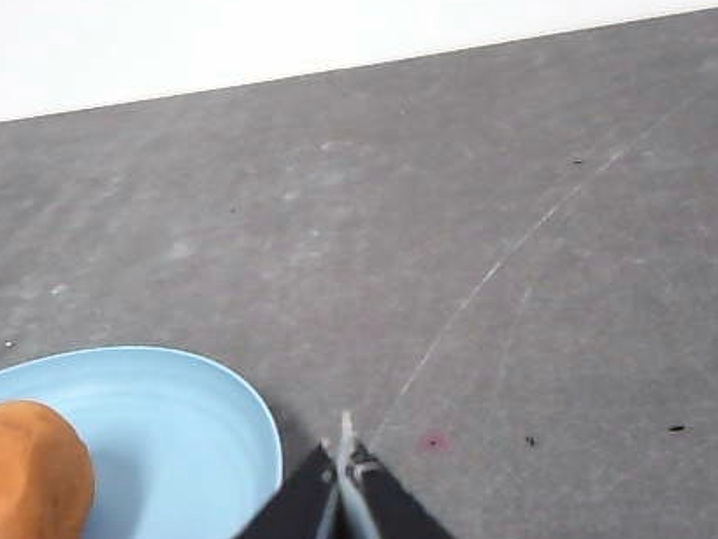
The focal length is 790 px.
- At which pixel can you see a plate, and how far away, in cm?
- (x=172, y=452), 32.2 centimetres
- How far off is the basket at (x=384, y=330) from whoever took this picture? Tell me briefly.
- This photo doesn't show any basket.
